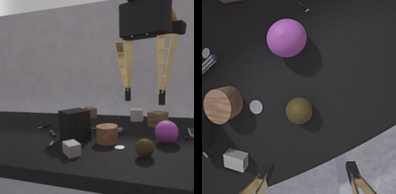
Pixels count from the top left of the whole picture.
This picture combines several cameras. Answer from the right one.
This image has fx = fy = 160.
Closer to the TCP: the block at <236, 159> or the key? block
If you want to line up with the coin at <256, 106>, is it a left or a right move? left
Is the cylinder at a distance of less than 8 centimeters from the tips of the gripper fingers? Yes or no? no
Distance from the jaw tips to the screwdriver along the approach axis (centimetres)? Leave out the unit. 11.1
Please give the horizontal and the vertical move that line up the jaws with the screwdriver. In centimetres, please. left by 19.8 and up by 10.8
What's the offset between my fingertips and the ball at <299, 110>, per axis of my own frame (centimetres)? left by 1.8, up by 3.5 and forward by 8.6
